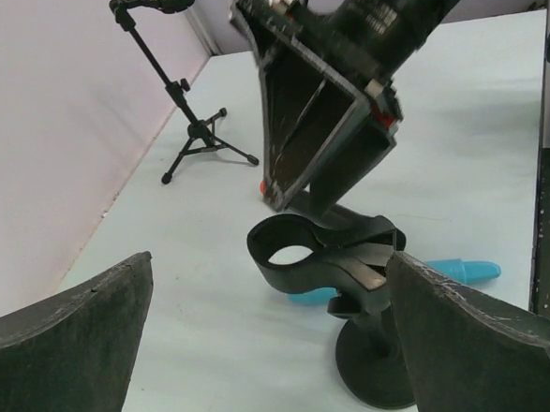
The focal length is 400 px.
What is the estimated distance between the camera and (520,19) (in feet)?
2.202

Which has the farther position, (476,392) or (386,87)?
(386,87)

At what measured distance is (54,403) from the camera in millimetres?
82

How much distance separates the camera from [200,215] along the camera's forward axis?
0.677 meters

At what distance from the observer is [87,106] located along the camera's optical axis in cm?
76.8

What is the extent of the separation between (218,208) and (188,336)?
21.8 cm

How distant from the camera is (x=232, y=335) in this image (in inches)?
20.43

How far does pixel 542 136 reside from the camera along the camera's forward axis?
522 millimetres

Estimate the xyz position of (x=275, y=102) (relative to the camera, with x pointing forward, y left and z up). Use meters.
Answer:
(0.234, 0.000, 0.060)

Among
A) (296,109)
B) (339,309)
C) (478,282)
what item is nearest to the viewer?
(296,109)

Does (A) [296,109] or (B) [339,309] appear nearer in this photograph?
(A) [296,109]

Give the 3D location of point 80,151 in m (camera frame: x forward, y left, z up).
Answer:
(0.761, 0.370, 0.104)

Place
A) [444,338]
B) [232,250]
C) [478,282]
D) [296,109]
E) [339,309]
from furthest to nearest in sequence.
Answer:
[232,250] > [478,282] > [339,309] > [296,109] > [444,338]

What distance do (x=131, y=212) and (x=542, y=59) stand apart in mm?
726

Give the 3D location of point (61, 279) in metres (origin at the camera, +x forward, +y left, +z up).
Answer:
(0.730, 0.391, -0.135)

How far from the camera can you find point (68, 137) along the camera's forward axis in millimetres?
740

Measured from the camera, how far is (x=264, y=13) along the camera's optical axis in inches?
8.71

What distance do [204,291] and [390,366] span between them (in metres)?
0.279

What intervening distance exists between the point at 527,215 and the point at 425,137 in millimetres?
185

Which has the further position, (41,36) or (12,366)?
(41,36)

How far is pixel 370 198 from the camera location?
56.7cm

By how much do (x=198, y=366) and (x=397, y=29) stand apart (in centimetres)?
44.6

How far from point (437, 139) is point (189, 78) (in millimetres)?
654
